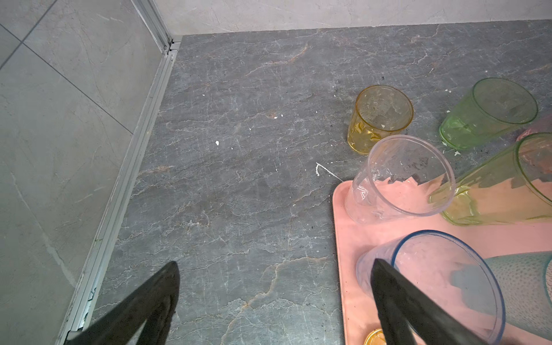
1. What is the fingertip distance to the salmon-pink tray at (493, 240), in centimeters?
The straight-line distance between the gripper tips and the salmon-pink tray at (493, 240) is 39.1 cm.
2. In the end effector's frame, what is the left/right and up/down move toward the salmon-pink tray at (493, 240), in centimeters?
The sideways and vertical offset from the gripper's axis to the salmon-pink tray at (493, 240) is 33.3 cm to the right and 14.0 cm down.
